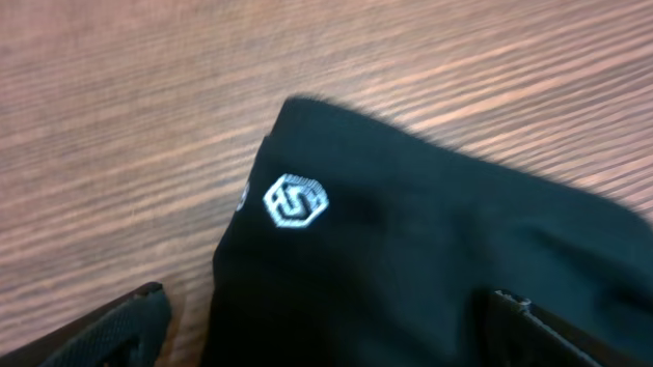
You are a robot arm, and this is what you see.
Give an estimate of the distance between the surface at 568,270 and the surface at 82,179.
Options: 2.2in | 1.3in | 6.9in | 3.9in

6.9in

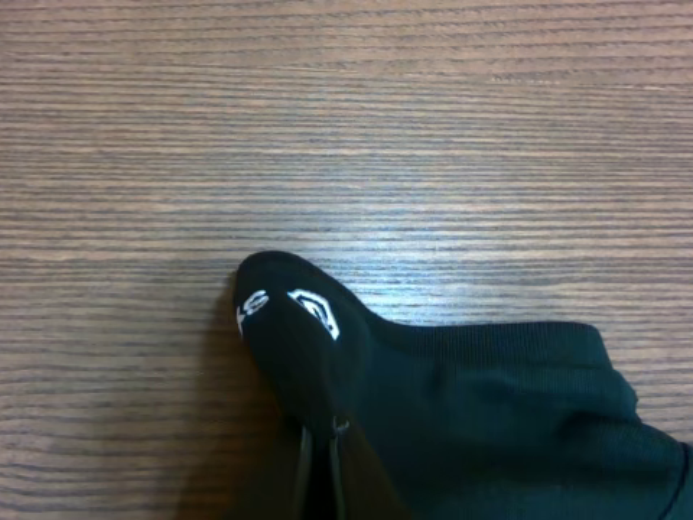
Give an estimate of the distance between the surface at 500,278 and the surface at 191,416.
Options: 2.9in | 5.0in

5.0in

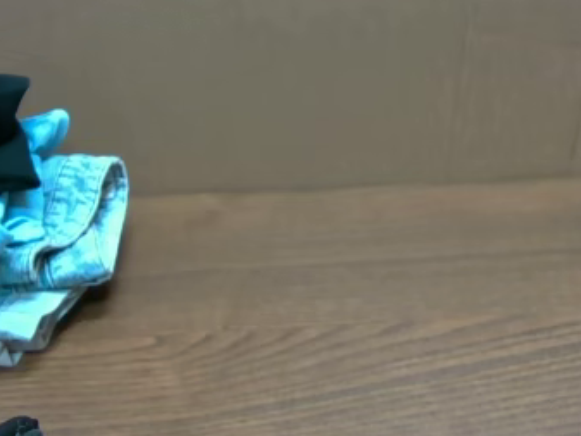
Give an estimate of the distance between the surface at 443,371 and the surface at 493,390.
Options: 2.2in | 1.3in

1.3in

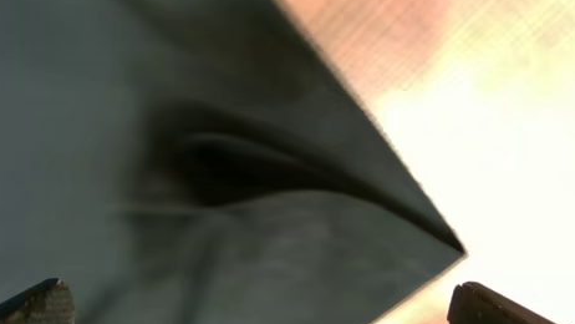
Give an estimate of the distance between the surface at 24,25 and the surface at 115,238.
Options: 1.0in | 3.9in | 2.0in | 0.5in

3.9in

